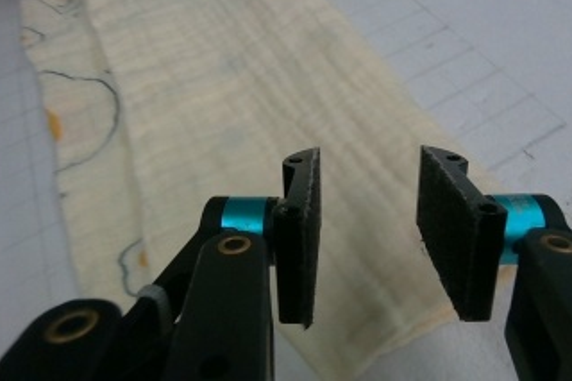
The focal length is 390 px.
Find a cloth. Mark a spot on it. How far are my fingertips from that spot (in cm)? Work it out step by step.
Where the fingertips would meet: pixel (360, 195), depth ≈ 11.2 cm
Cloth: pixel (245, 79), depth ≈ 19.9 cm
Forward = object depth − fingertip depth = 19.9 − 11.2 = 8.7 cm
Right of the fingertips ≈ -5.2 cm
Down from the fingertips ≈ -5.3 cm
Distance = √(forward² + right² + down²) = √(8.7² + (-5.2)² + (-5.3)²) = 11.4 cm
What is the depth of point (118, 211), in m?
0.17
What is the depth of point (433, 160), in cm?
9.9
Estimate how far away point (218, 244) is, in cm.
7.0
